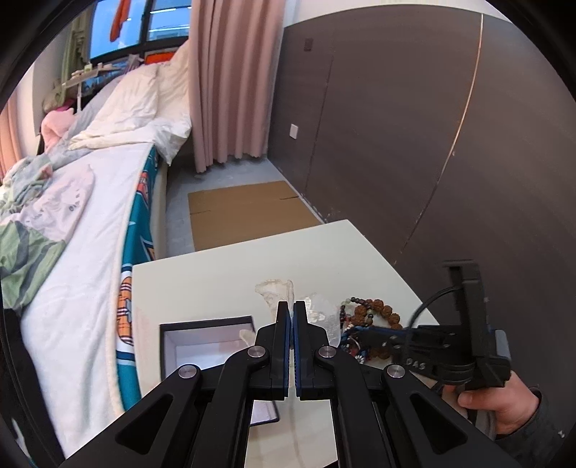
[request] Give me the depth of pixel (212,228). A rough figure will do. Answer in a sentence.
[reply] The range from the camera to pixel (212,228) is 43 in.
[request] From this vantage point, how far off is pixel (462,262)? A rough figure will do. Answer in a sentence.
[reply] Pixel (462,262) lies at roughly 6 in from the camera.
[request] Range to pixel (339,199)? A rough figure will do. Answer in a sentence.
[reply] Measured from the camera, pixel (339,199) is 42 in away.
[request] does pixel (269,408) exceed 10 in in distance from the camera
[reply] No
